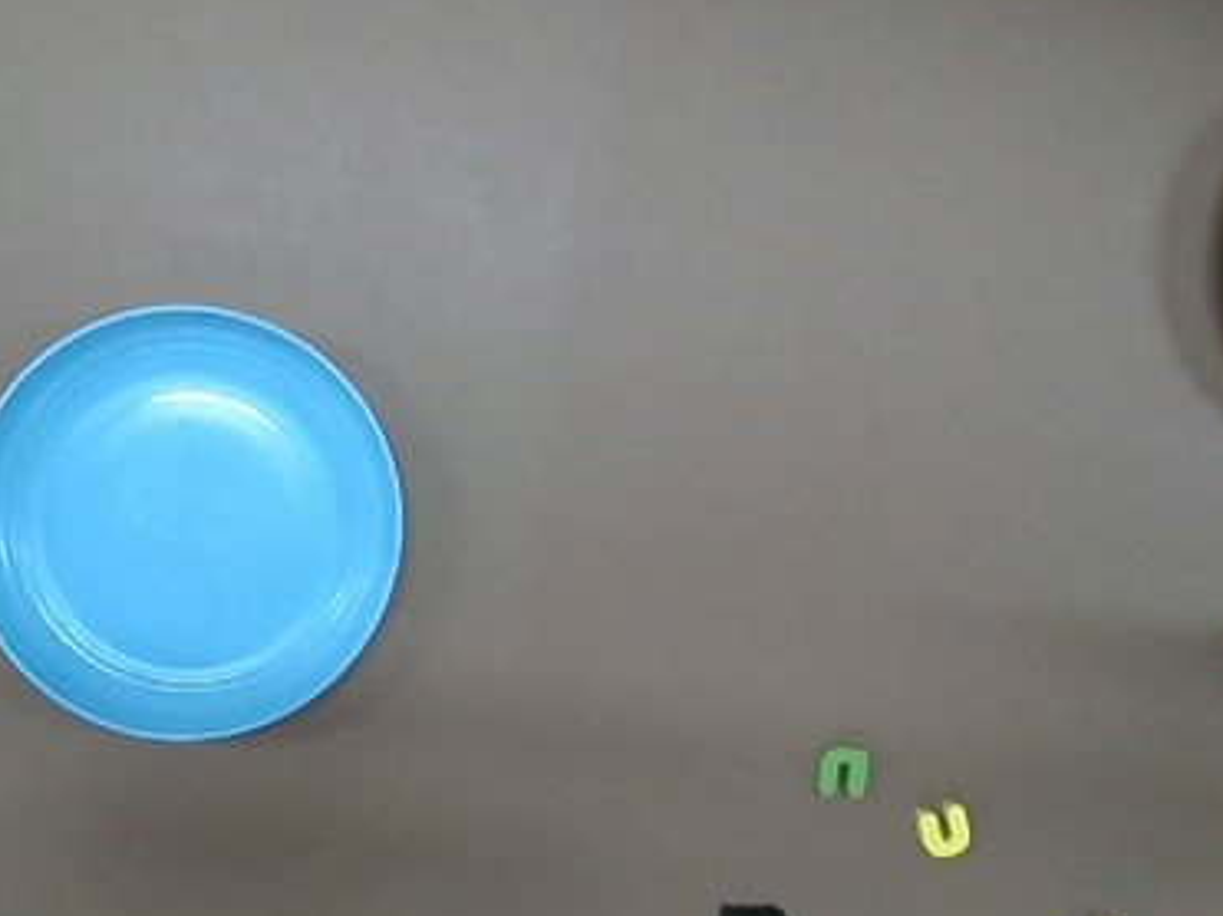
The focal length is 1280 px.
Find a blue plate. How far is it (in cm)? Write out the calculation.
Pixel: (186, 486)
Edge pixels: (182, 308), (182, 739)
Size in the image = 739 - 308 = 431 px
Actual size: about 19.8 cm
Depth = focal length * actual size / size in the image = 1280 * 19.8 / 431 = 58.8 cm
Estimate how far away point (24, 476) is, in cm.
58.7
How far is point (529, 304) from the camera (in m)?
0.606
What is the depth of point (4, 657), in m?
0.600
